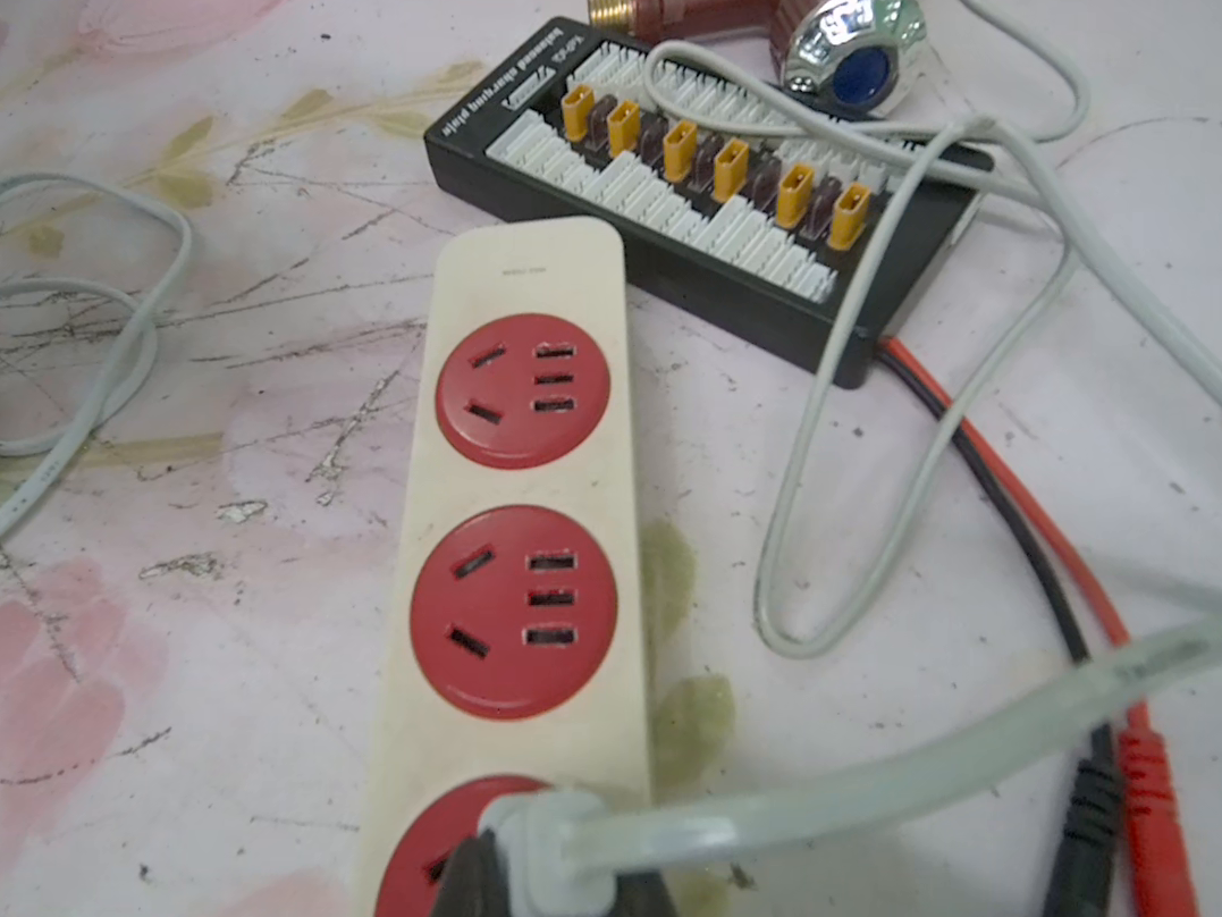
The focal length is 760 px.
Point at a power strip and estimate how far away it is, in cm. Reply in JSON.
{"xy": [517, 705], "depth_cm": 12.4}
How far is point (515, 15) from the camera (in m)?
0.293
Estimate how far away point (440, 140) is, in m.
0.228
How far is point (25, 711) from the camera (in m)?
0.171
